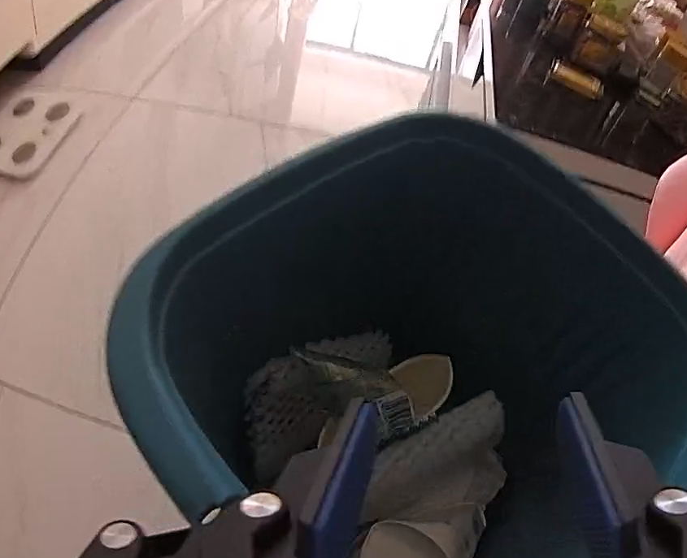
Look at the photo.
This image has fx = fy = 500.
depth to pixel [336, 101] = 52.7 in
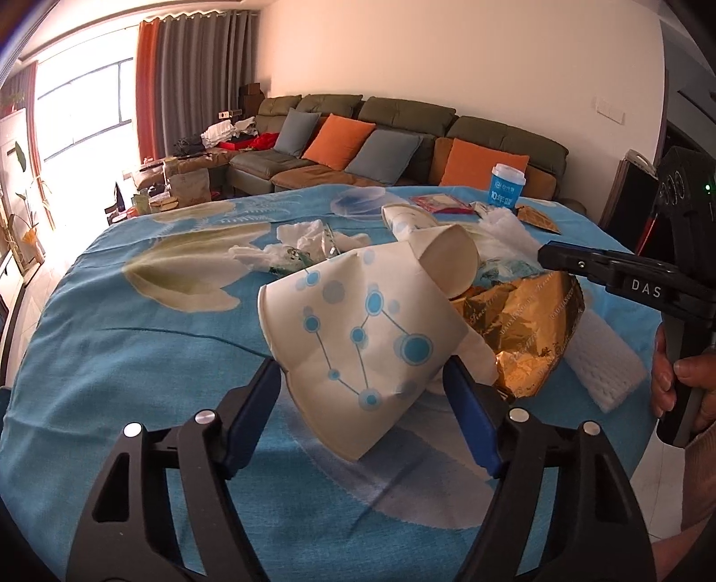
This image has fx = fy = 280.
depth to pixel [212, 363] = 5.8 in
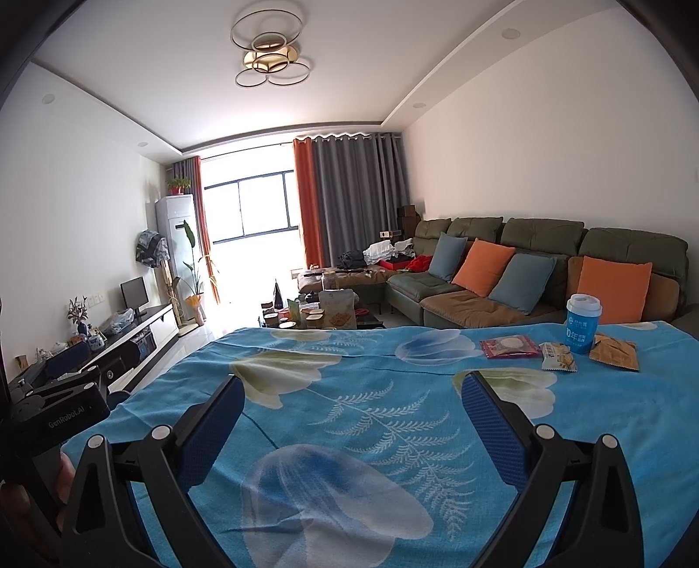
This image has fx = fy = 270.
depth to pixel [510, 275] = 57.0 in
